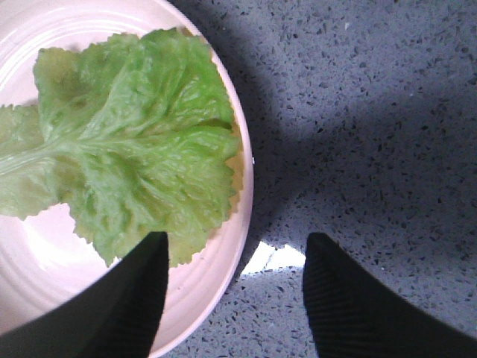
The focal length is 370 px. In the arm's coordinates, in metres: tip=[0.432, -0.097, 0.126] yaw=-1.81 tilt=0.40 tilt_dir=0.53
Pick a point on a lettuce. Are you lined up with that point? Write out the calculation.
Lettuce: at (127, 139)
Where the gripper would land: (274, 216)
Offset right in the picture ≈ -0.070 m
Offset up in the picture ≈ 0.038 m
Picture right, in the arm's axes = (cos(yaw), sin(yaw)) = (cos(-1.81), sin(-1.81)) = (-0.237, -0.972)
Picture up, in the arm's axes = (-sin(yaw), cos(yaw)) = (0.972, -0.237)
Move = offset right × picture right + offset up × picture up = -0.070 × (-0.237, -0.972) + 0.038 × (0.972, -0.237) = (0.054, 0.059) m
Goal = tip + move = (0.432, -0.097) + (0.054, 0.059) = (0.486, -0.038) m
Distance to move = √(0.054² + 0.059²) = 0.080 m
Lined up (within 0.02 m)? 0.080 ≥ 0.02, so no
